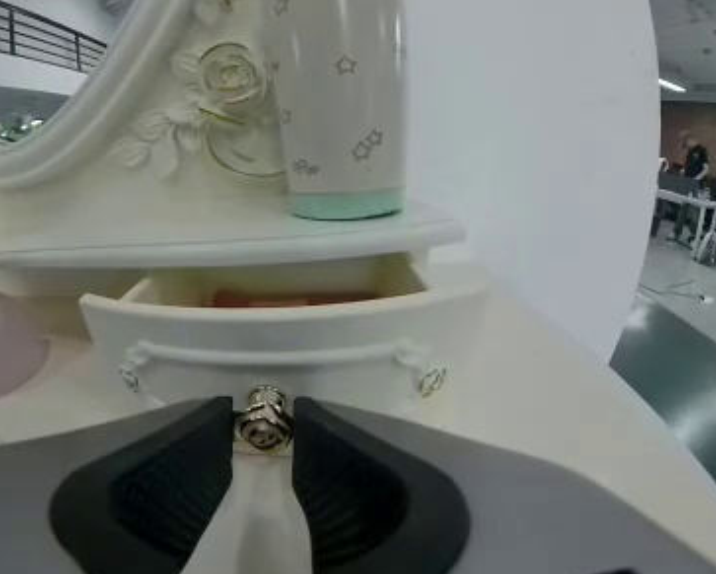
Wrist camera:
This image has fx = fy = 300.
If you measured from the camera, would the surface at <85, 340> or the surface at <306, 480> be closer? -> The surface at <306, 480>.
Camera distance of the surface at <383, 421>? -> 0.095 m.
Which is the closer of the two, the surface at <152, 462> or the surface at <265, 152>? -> The surface at <152, 462>.
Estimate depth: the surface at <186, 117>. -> 0.195 m.
